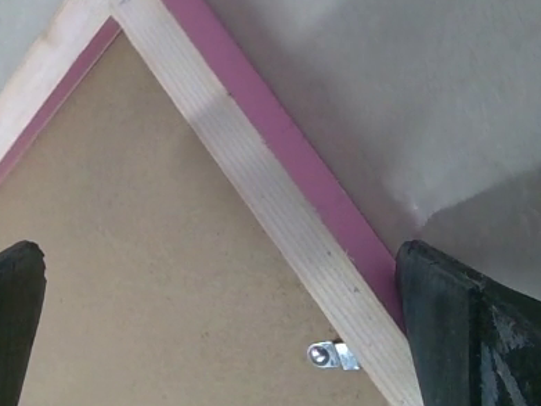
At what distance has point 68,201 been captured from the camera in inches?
8.12

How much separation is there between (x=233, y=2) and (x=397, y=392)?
0.363ft

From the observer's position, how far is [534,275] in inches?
5.77

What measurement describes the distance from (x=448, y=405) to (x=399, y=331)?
29 mm

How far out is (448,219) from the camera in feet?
0.499

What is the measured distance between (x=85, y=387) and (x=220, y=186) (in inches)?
4.36

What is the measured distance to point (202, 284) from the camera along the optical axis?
0.189m

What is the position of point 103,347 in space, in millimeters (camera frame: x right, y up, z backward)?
(-62, -53, -219)

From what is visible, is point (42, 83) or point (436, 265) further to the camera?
point (42, 83)

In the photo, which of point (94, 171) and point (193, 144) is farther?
point (94, 171)

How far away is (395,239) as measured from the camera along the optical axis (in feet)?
0.525

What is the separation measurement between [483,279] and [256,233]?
0.072 metres

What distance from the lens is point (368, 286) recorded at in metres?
0.149

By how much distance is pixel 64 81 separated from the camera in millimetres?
181

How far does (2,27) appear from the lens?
20.6 cm

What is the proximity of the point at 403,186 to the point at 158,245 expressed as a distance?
81 millimetres

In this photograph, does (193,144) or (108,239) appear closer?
(193,144)

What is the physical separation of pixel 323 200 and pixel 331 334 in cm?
4.2

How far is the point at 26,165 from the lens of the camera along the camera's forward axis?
211 millimetres

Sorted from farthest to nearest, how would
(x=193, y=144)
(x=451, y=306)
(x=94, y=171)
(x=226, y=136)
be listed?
1. (x=94, y=171)
2. (x=193, y=144)
3. (x=226, y=136)
4. (x=451, y=306)

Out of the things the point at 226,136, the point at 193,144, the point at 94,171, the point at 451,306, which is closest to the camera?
the point at 451,306

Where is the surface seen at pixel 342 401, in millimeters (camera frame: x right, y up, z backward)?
(20, -57, -177)

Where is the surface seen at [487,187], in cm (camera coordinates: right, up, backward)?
(5.1, 0.4, -14.6)
